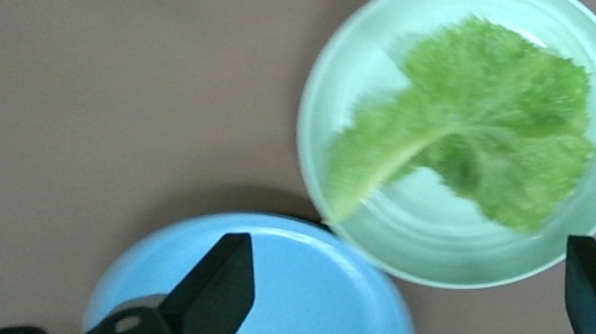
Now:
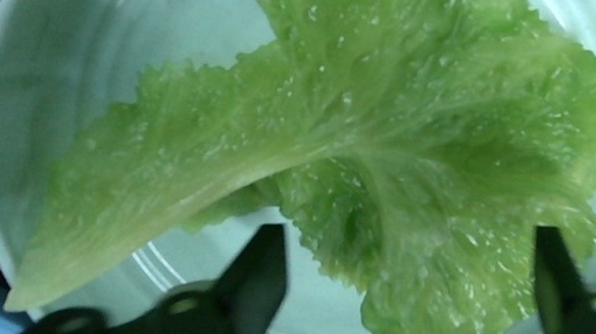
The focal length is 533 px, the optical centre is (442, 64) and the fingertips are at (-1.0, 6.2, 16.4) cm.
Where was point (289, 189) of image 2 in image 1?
[431, 155]
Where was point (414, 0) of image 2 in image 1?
[470, 53]
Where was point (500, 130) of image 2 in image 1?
[527, 106]
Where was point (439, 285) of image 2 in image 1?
[513, 188]
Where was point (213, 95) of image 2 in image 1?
[389, 117]
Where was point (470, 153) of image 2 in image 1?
[514, 120]
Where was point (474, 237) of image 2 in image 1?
[527, 162]
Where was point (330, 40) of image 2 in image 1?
[436, 81]
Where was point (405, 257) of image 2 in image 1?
[492, 174]
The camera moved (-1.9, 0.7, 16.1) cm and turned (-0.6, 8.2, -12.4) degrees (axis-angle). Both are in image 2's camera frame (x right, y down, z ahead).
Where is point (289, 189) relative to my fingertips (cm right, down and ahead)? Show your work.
Match in image 1: (431, 155)
Lens distortion: small
Without the rotation = (431, 155) rotated by (0.6, -8.2, 12.4) degrees = (336, 138)
Shift in y = 138 - 189 = -51 px
Pixels from centre = 138 - 64 = 74 px
Depth = (focal length × move down - pixels from centre × move ahead) / shift = (533 × 0.7 - 74 × 16.1) / (-51) = (373.1 - 1191.4) / (-51) = -818.3 / (-51) = 16.0 cm
Right of the camera = (x - centre x) × depth / focal length = (289 - 442) × 16.0 / 533 = -4.6 cm
Down from the camera = (y - centre y) × depth / focal length = (189 - 64) × 16.0 / 533 = 3.8 cm
From the fingertips = (right, down, depth) - fingertips = (-4.6, 3.8, 16.0) - (-1.0, 6.2, 16.4) = (-3.6, -2.4, -0.4) cm
Between the fingers? no
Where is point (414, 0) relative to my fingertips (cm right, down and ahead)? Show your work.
Match in image 1: (470, 53)
Lens distortion: small
Without the rotation = (470, 53) rotated by (0.6, -8.2, 12.4) degrees = (396, 45)
Shift in y = 45 - 0 = 45 px
Pixels from centre = 45 - 64 = -19 px
Depth = (focal length × move down - pixels from centre × move ahead) / shift = (533 × 0.7 - (-19) × 16.1) / 45 = (373.1 - (-305.9)) / 45 = 679 / 45 = 15.1 cm
Right of the camera = (x - centre x) × depth / focal length = (414 - 442) × 15.1 / 533 = -0.8 cm
Down from the camera = (y - centre y) × depth / focal length = (0 - 64) × 15.1 / 533 = -1.8 cm
From the fingertips = (right, down, depth) - fingertips = (-0.8, -1.8, 15.1) - (-1.0, 6.2, 16.4) = (0.2, -8.0, -1.3) cm
Between the fingers? no
